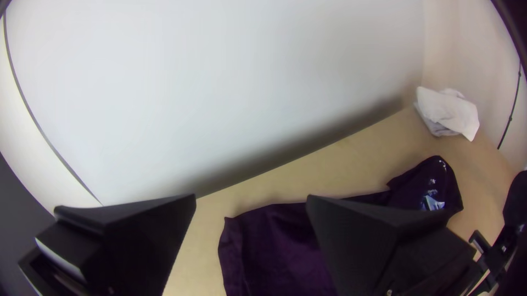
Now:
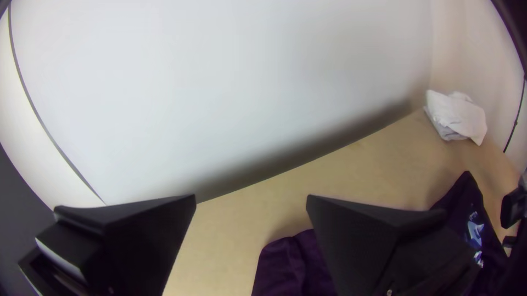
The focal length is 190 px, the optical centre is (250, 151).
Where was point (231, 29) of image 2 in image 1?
[222, 30]
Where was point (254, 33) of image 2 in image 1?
[245, 33]
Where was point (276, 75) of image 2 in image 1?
[267, 74]
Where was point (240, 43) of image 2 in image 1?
[231, 43]
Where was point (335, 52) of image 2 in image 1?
[324, 50]
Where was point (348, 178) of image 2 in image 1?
[337, 174]
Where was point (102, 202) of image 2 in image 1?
[98, 202]
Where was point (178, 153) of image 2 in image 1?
[172, 151]
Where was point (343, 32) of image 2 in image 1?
[333, 31]
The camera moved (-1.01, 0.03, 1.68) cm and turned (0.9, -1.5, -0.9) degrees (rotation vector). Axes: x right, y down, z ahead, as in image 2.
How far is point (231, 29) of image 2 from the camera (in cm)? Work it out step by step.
Match in image 1: (222, 30)
Lens distortion: too large to triangulate
Depth: about 42.3 cm
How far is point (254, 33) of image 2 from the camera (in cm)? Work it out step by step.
Match in image 1: (245, 33)
Lens distortion: too large to triangulate
Depth: about 43.9 cm
